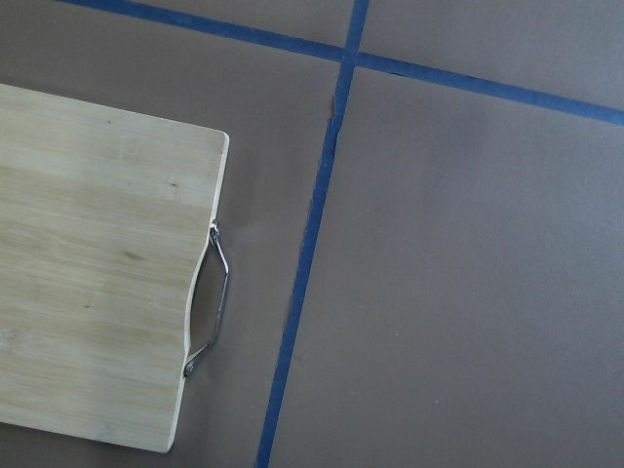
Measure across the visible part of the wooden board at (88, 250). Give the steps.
Real size: about 24.2 cm
Edge pixels: (55, 431), (115, 109)
Size in pixels = sqrt((115 - 55)^2 + (431 - 109)^2) = 328 px
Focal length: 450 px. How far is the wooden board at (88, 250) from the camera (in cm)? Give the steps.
Distance from the camera = focal length * real size / size in pixels = 450 * 24.2 / 328 = 33.2 cm
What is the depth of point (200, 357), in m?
0.342
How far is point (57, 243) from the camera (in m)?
0.321
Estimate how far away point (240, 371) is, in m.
0.344
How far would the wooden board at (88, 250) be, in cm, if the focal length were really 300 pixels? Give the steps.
Distance from the camera = focal length * real size / size in pixels = 300 * 24.2 / 328 = 22.1 cm
